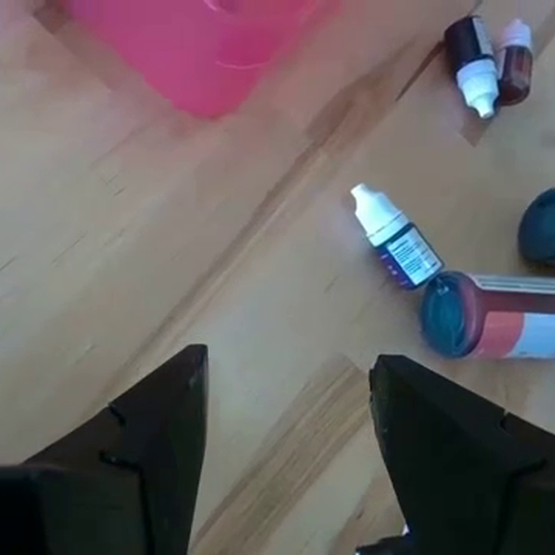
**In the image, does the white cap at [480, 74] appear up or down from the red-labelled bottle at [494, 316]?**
Up.

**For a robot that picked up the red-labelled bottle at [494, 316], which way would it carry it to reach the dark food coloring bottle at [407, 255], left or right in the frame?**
Left.

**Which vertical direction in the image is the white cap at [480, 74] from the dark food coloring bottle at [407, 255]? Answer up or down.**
Up.

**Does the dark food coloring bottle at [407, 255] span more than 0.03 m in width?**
No.

